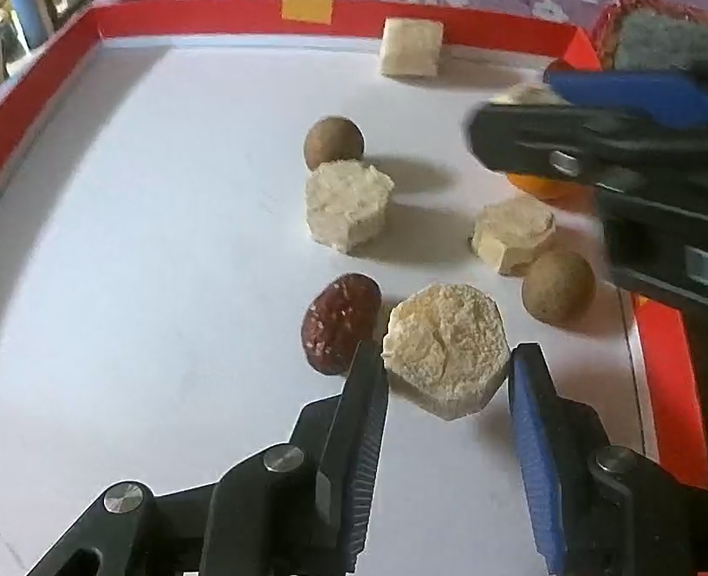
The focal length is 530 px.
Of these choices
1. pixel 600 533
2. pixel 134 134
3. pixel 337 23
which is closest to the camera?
pixel 600 533

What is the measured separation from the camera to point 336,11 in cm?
22.7

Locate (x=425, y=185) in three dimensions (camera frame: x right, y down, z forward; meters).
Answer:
(0.026, -0.037, 0.190)

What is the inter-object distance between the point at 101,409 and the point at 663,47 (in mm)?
321

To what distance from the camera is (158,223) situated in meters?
0.183

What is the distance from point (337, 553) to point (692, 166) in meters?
0.083

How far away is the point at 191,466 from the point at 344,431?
69 mm

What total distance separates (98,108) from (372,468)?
0.690ft

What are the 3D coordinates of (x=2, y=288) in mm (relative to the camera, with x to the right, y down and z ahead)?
(-134, 4, 170)

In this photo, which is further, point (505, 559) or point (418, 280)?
point (418, 280)

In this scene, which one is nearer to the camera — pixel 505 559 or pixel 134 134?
pixel 505 559

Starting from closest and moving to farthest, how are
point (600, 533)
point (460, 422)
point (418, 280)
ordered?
point (600, 533), point (460, 422), point (418, 280)

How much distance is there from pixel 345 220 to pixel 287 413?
0.058 meters

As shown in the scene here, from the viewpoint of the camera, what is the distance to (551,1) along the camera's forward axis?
0.276 m

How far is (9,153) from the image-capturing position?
0.200 metres

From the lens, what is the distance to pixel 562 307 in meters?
0.147

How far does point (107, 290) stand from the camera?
169 mm

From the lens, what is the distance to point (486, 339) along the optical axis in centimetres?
11.4

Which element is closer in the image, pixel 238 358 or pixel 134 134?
pixel 238 358

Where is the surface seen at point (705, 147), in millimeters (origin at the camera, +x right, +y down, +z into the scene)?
(58, -23, 72)

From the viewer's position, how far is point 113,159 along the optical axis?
7.97 inches

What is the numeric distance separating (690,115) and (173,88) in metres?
0.212

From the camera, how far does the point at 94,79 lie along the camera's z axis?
233mm
